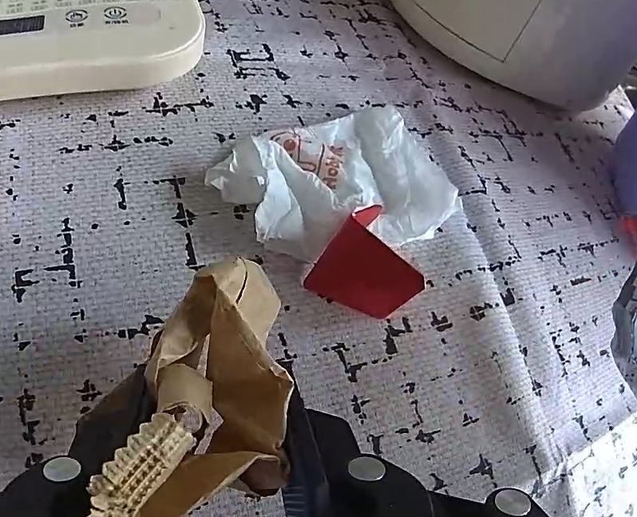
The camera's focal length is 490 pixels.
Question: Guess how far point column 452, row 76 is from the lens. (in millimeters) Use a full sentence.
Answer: Relative to the camera, point column 452, row 76 sits at a depth of 295 millimeters.

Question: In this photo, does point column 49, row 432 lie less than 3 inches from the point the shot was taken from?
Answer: No.

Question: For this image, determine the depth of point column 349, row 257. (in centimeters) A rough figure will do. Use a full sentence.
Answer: The distance from the camera to point column 349, row 257 is 17 centimeters.

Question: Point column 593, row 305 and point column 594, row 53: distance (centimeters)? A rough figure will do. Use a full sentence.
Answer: The segment joining point column 593, row 305 and point column 594, row 53 has a length of 16 centimeters.

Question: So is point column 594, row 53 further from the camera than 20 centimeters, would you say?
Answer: Yes.

